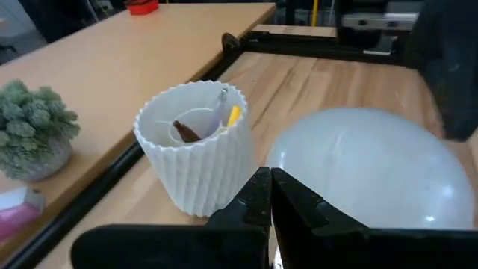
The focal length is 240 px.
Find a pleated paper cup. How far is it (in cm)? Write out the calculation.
Position in the image: (205, 168)
Endpoints: (155, 170), (247, 120)
Apparent size = sqrt((247 - 155)**2 + (170 - 120)**2) = 105 px
Physical size ~ 10.7 cm
Distance = focal length * physical size / apparent size = 240 * 10.7 / 105 = 24.5 cm
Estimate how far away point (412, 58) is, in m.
0.174
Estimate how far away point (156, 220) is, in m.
0.305
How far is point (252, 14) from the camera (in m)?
0.850
